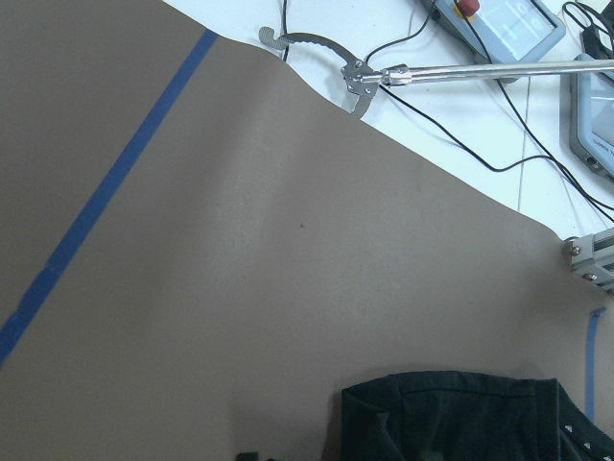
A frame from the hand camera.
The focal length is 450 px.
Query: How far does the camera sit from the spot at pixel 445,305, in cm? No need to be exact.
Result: Its depth is about 34 cm.
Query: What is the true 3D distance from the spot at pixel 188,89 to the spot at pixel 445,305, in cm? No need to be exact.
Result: That's roughly 25 cm.
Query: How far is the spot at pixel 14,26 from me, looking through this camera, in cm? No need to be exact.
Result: It's 28 cm away.
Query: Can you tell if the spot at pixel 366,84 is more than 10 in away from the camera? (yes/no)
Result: yes
